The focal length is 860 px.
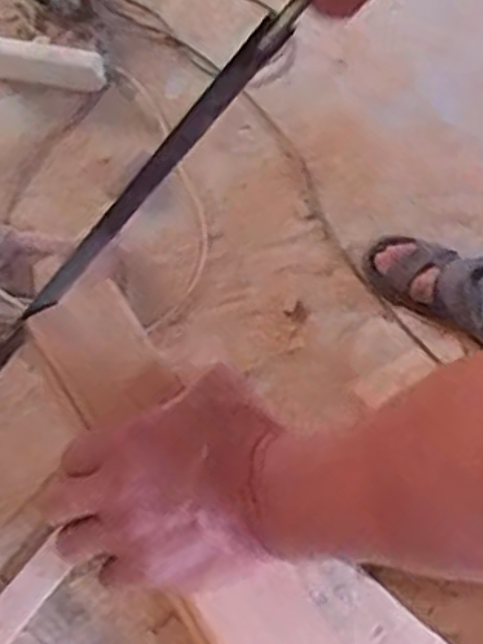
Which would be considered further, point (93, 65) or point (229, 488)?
point (93, 65)

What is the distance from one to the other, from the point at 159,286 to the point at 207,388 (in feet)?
2.668

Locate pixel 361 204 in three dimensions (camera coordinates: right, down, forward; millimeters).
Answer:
(196, -191, 1388)

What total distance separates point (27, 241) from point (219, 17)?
519 millimetres

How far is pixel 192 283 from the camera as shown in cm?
131.4

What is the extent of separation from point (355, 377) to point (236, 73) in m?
0.938

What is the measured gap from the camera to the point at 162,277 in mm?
1300

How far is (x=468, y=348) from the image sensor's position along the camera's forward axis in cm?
120.0

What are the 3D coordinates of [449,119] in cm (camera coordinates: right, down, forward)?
(36.6, -35.5, 148.2)

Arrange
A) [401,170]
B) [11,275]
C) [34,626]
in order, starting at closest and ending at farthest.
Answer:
[34,626]
[11,275]
[401,170]

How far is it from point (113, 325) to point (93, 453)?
0.807 meters

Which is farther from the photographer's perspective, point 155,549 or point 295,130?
point 295,130

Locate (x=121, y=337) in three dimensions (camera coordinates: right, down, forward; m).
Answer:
(-0.177, 0.021, 1.279)

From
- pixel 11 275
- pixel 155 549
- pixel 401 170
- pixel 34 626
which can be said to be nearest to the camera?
pixel 155 549

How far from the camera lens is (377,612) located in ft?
1.734

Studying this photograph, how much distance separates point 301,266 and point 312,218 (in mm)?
80

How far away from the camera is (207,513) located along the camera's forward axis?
0.450m

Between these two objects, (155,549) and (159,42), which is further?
(159,42)

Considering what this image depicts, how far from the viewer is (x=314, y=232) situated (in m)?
1.362

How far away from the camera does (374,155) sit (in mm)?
1397

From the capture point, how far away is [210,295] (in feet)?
4.351

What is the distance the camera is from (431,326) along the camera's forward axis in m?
1.306

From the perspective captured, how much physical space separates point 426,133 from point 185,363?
58.1 centimetres
